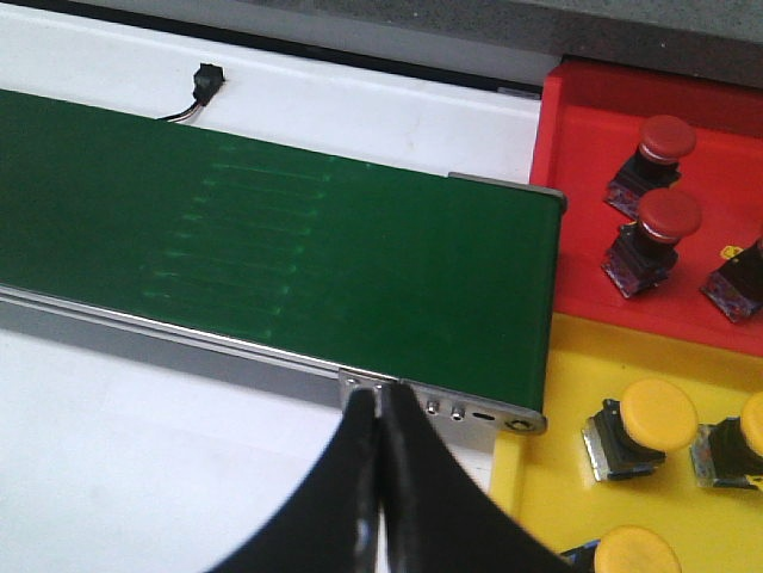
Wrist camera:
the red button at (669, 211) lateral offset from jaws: 0.175 meters right.
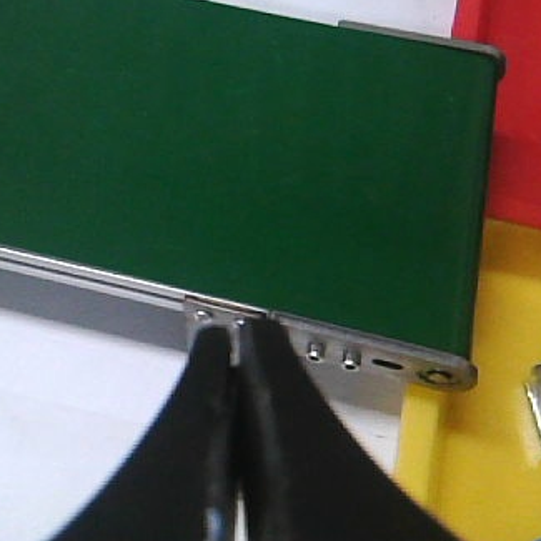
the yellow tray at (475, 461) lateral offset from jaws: 0.097 meters right.
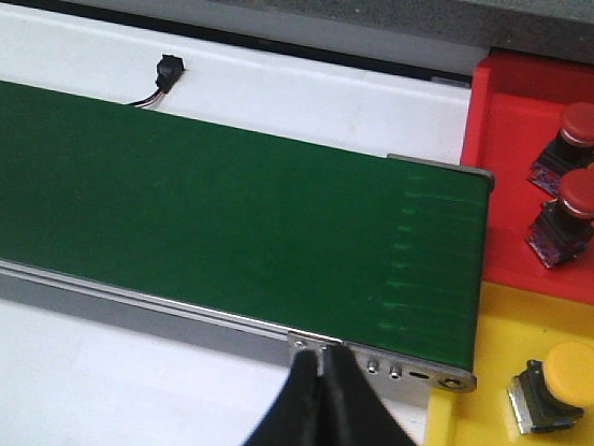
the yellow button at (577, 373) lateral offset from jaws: 0.138 meters right.
